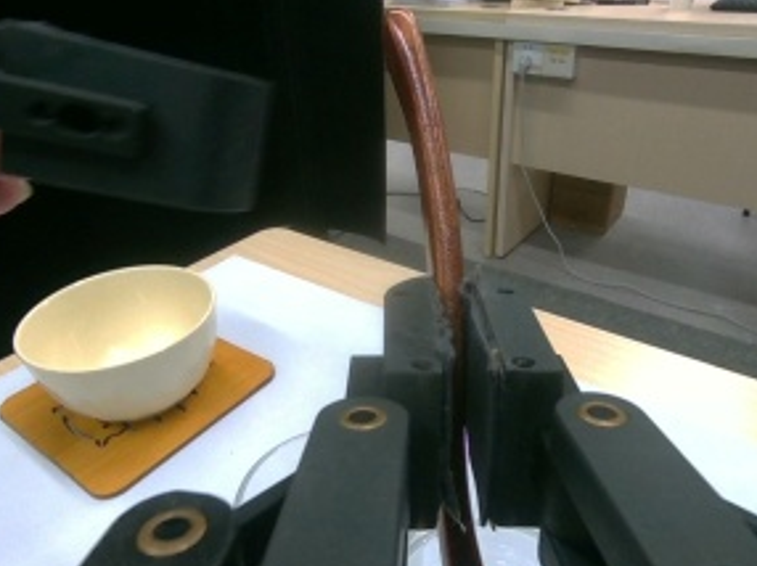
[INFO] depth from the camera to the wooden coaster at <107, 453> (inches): 13.9
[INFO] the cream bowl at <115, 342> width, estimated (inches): 4.7
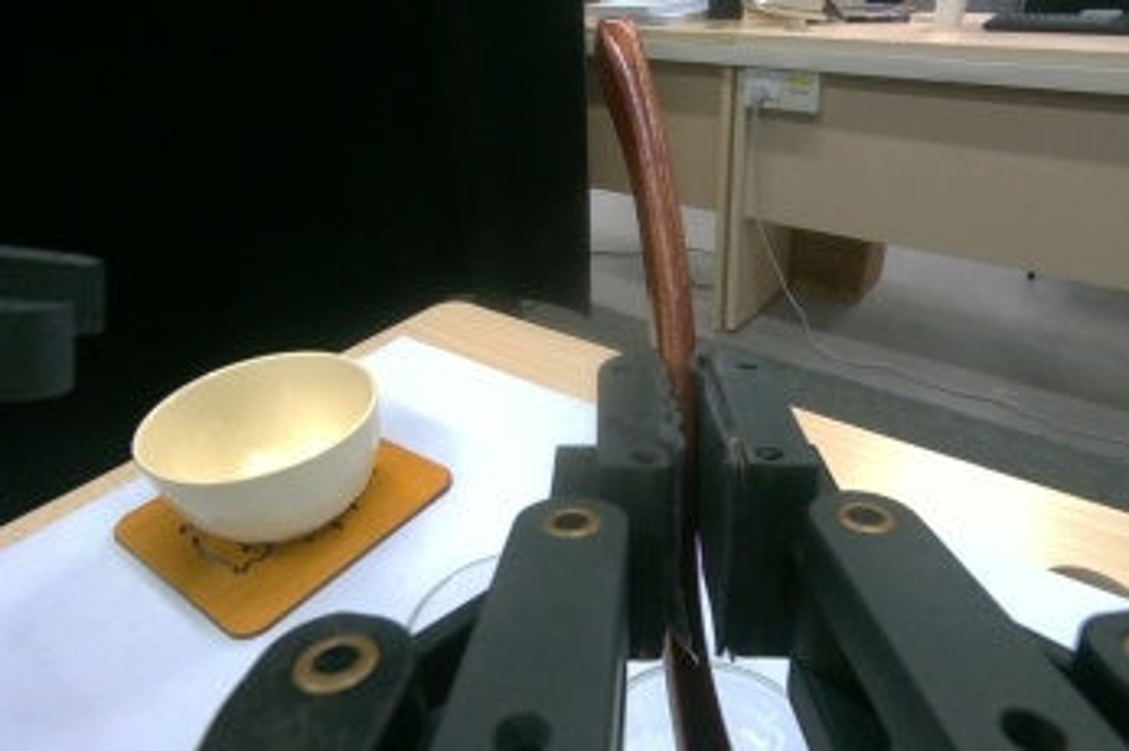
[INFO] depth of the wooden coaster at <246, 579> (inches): 14.1
